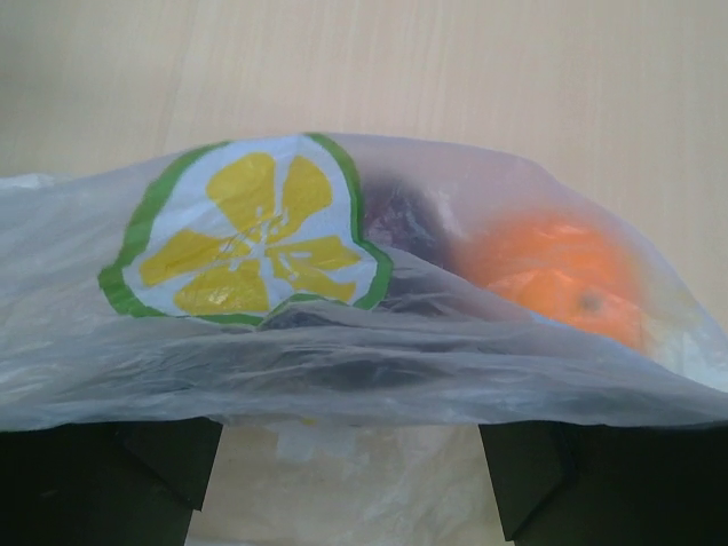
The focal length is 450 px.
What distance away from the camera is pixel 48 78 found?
18.7 cm

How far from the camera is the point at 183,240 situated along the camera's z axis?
0.18m

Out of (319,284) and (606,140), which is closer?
(319,284)

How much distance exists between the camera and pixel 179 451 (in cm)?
10.8

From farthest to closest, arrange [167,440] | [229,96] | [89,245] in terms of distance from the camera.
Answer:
[229,96] > [89,245] > [167,440]

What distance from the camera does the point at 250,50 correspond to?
0.21 metres

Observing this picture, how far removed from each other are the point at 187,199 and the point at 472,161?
0.13 meters

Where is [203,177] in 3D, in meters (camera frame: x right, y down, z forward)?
(-0.066, -0.039, 0.183)

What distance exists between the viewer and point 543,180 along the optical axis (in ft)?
0.74

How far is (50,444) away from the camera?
0.07 metres

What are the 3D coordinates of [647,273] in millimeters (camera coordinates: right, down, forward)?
(148, 0, 230)

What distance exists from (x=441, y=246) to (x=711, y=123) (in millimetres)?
191

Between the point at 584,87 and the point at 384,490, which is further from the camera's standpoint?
the point at 584,87

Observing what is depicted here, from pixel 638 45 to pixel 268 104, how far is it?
21.7cm

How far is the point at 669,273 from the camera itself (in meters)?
0.23

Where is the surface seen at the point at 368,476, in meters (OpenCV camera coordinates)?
(0.002, 0.084, 0.183)

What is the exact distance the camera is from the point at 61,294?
0.17 m

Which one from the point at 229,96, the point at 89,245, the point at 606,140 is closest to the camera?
the point at 89,245

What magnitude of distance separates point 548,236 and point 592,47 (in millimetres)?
120

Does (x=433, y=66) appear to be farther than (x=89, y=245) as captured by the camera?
Yes

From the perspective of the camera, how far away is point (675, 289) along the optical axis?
23.3 centimetres

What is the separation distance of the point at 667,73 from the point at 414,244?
0.19m

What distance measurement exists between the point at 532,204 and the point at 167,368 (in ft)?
0.60
